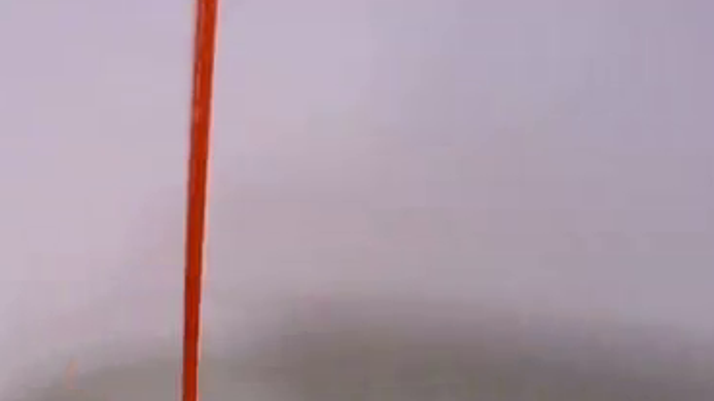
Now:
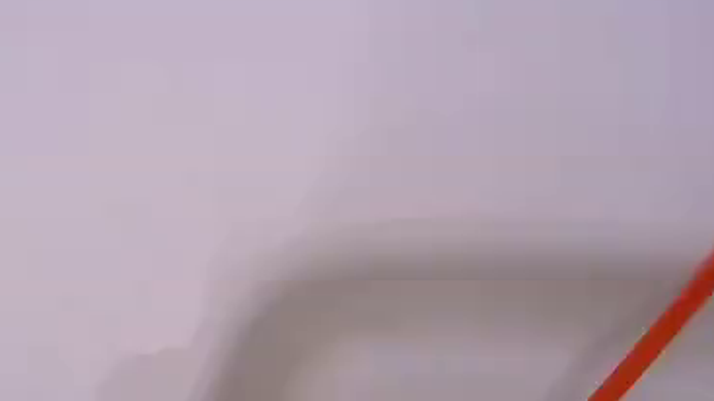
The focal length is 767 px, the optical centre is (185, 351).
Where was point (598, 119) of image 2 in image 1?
[497, 146]
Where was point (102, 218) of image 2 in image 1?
out of view
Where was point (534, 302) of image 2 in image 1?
[410, 398]
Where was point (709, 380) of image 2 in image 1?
out of view
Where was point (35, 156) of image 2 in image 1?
out of view
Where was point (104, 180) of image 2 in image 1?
out of view
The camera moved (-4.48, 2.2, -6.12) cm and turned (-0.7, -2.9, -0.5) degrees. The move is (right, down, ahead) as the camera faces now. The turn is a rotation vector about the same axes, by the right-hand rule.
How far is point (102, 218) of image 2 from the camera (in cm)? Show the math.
Same point in image 1: out of view, so can't triangulate
Estimated depth: about 26.3 cm
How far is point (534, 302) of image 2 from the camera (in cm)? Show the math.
Same point in image 1: (410, 398)
Lens distortion: small
Without the rotation = (410, 398) rotated by (0.7, 2.9, 0.5) degrees = (452, 391)
Parallax in y = 391 - 302 = 89 px
Pixels from centre = 391 - 351 = 40 px
Depth = (focal length * move down - pixels from centre * move ahead) / parallax = (767 * 2.2 - 40 * (-6.12)) / 89 = (1687.4 - (-244.8)) / 89 = 1932.2 / 89 = 21.7 cm
